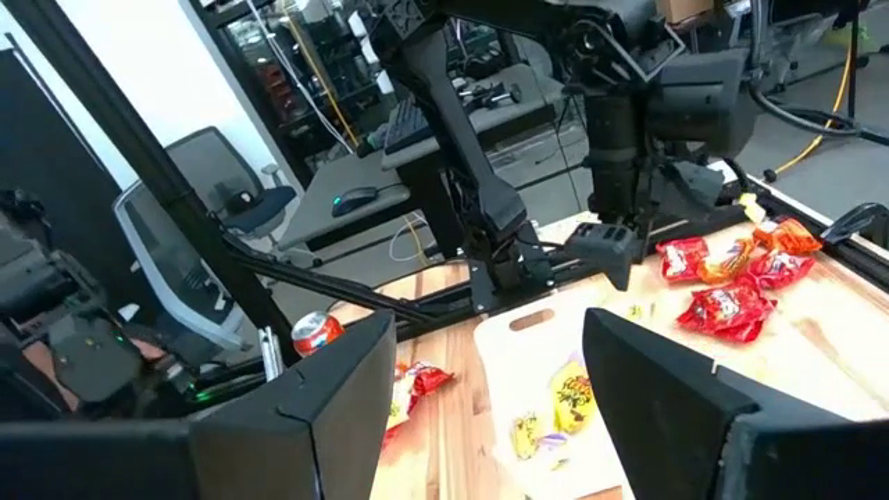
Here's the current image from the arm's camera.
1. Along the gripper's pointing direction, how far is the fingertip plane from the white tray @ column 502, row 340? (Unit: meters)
0.372 m
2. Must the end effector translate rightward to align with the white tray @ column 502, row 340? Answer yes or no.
Yes
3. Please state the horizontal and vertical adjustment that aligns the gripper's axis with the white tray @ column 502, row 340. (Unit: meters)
0.047 m right, 0.236 m down
